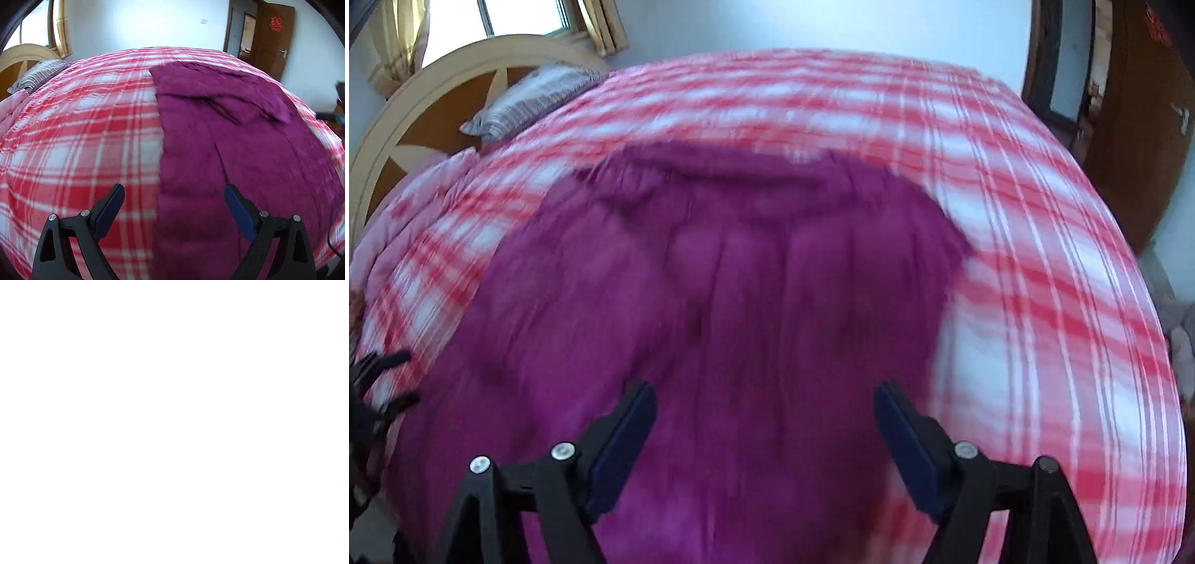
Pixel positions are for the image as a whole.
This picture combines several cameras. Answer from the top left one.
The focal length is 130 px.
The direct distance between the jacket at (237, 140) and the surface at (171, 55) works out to 672mm.
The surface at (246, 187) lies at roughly 117mm from the camera.
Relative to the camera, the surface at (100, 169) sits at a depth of 141mm.
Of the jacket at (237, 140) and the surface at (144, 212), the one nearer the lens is the surface at (144, 212).
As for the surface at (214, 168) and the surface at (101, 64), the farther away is the surface at (101, 64).
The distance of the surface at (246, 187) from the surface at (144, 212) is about 105mm.
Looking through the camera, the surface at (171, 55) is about 595mm away.
